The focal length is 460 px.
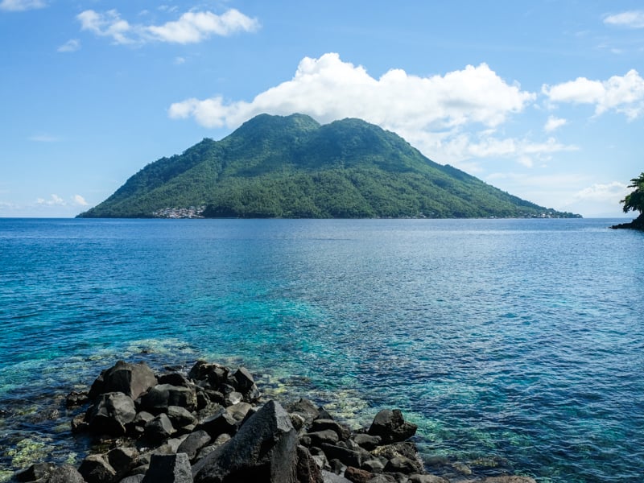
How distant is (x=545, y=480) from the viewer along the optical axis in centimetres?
1710

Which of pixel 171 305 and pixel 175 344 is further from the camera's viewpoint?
pixel 171 305

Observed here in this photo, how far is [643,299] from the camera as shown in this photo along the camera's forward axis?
167 feet

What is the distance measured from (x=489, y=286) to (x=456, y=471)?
47283 mm

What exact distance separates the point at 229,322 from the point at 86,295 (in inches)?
931

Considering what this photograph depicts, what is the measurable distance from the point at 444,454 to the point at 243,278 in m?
52.2

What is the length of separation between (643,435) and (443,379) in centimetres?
976

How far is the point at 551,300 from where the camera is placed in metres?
51.3

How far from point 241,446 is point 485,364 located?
21.4 meters

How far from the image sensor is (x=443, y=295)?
5433 cm

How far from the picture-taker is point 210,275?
72171 mm

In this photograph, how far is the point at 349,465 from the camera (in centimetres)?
1707

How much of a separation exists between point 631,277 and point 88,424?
71209 millimetres

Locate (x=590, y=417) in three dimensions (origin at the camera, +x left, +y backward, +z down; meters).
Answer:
(-12.77, -22.21, 8.40)

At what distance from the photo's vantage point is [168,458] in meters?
12.1

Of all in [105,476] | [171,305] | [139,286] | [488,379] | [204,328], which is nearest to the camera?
[105,476]

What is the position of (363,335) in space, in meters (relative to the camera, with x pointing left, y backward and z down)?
(-3.35, -37.47, 7.67)

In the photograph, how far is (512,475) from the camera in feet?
55.8

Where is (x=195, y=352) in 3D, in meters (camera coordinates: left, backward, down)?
(9.37, -33.60, 8.19)

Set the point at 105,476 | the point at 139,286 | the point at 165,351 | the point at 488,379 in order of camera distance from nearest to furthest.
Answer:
the point at 105,476 → the point at 488,379 → the point at 165,351 → the point at 139,286

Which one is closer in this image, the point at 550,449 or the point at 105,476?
the point at 105,476

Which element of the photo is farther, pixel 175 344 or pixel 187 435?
pixel 175 344

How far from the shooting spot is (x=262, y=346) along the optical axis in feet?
114
